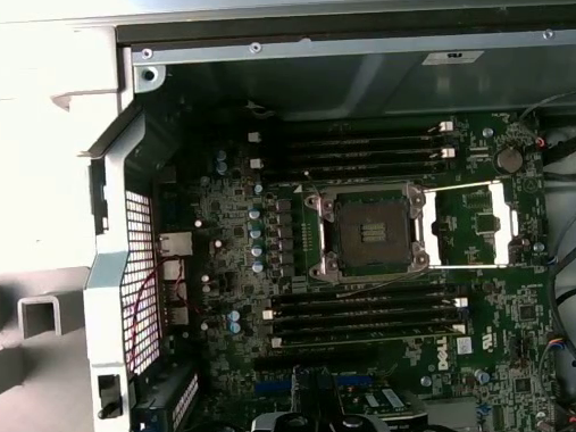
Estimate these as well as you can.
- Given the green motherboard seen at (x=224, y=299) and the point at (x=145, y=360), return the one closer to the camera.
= point at (x=145, y=360)
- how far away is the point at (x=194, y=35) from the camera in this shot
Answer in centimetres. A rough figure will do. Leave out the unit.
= 21
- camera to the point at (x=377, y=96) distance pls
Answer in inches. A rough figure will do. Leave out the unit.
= 12
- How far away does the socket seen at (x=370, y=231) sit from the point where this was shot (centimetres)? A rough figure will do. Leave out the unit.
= 36
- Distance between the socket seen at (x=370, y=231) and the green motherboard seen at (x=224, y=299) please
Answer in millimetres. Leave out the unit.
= 127
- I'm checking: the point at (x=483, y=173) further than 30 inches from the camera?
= no
